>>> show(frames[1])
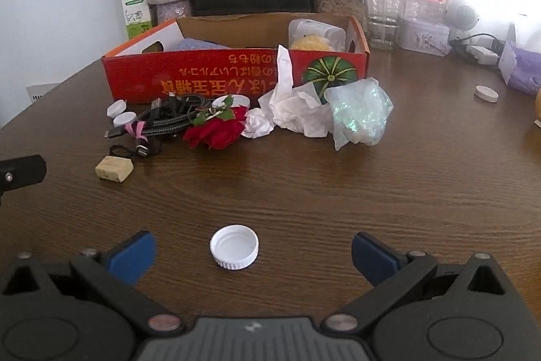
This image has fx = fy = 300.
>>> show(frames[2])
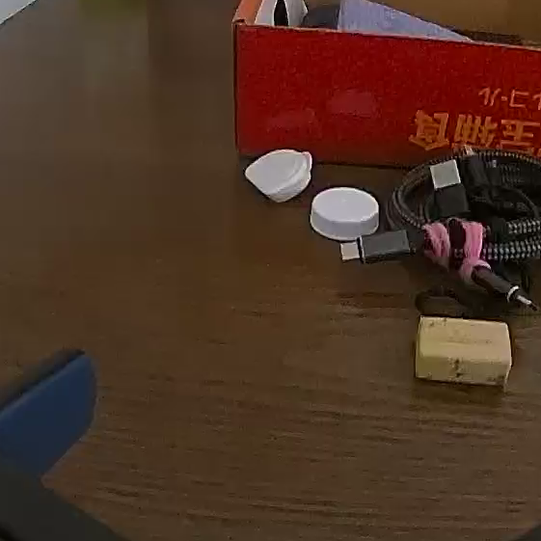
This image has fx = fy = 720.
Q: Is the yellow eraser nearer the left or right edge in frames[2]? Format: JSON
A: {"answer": "right"}
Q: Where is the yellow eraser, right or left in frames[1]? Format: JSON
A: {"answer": "left"}
